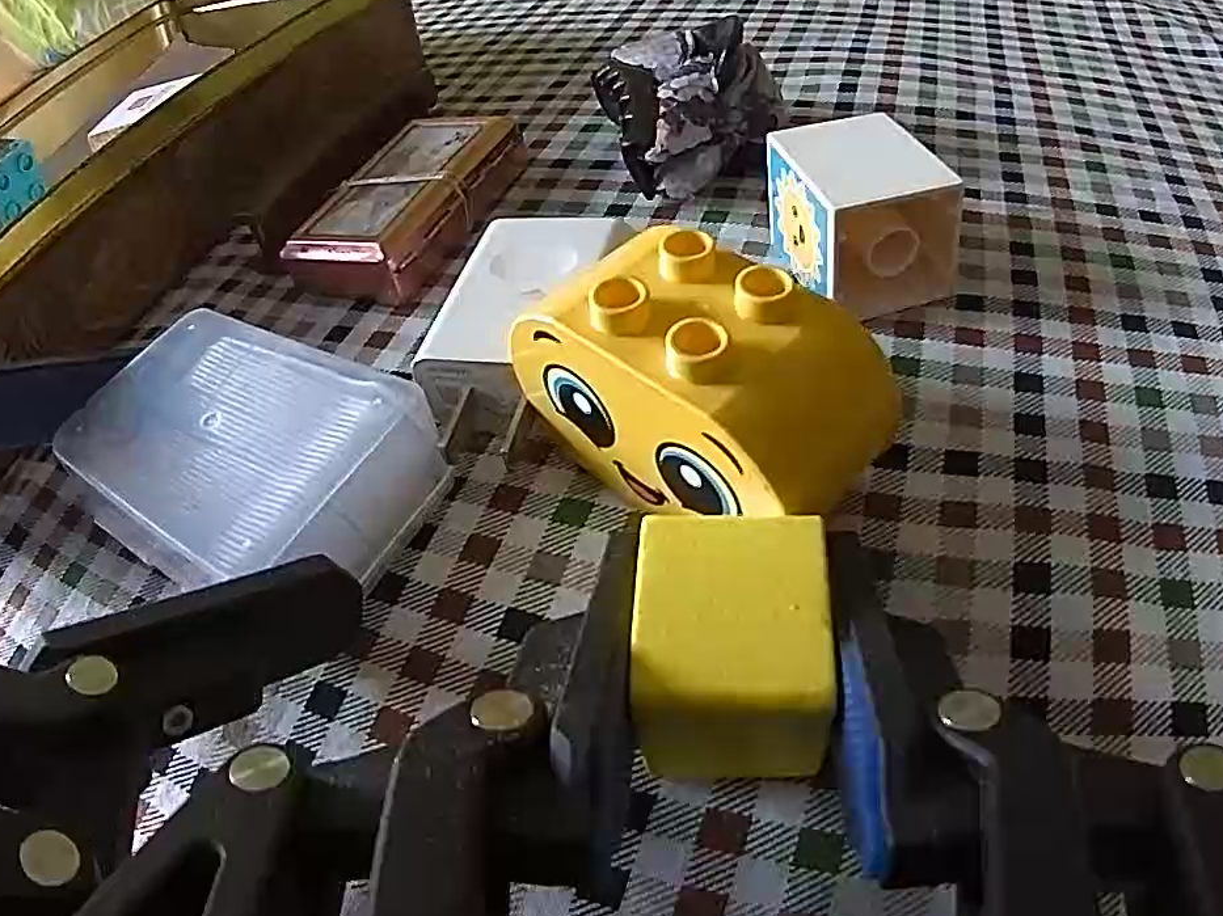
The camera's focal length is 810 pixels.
The width across the yellow block at pixel column 733, row 684 works out to 0.024m.
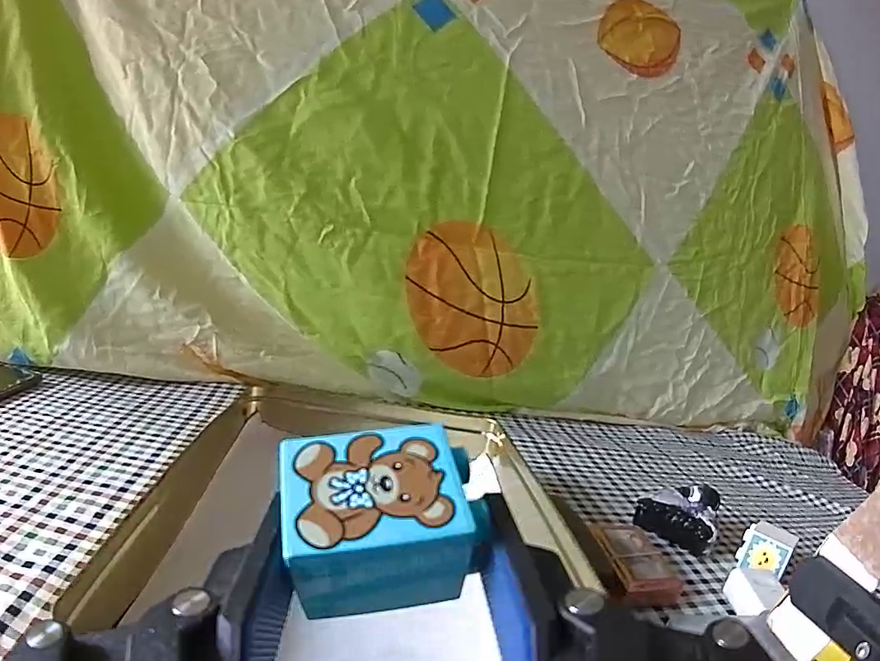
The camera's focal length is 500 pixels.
The width across the box at pixel column 380, row 527 works out to 0.038m.
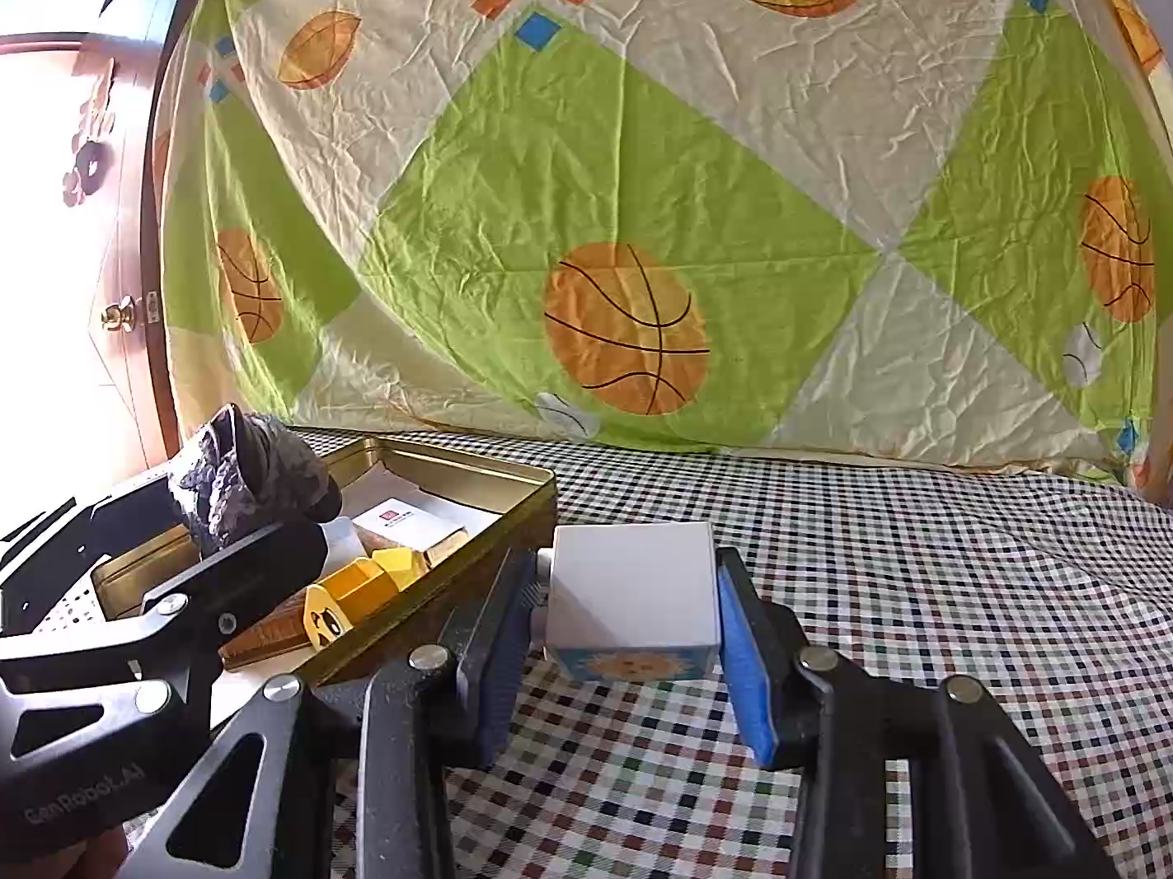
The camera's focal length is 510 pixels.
The width across the small white box at pixel column 634, row 592 works out to 0.037m.
